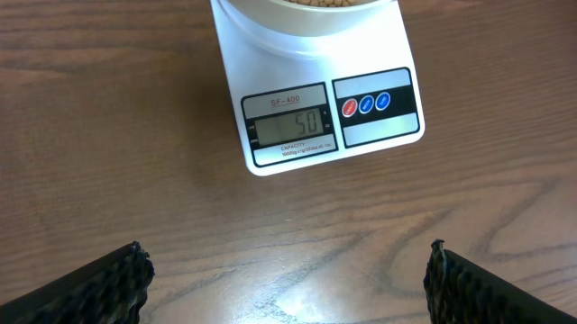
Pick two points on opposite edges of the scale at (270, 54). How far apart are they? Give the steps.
Physical size ~ 15.0 cm
Edges: (230, 90), (410, 50)
Apparent size = sqrt((410 - 230)**2 + (90 - 50)**2) = 184 px
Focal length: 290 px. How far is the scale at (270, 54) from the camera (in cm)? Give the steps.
Distance = focal length * physical size / apparent size = 290 * 15.0 / 184 = 23.6 cm
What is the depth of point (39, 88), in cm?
22.5
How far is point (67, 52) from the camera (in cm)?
23.0
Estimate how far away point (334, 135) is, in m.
0.231
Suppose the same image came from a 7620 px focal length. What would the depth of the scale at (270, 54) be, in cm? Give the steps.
Distance = focal length * physical size / apparent size = 7620 * 15.0 / 184 = 621.2 cm
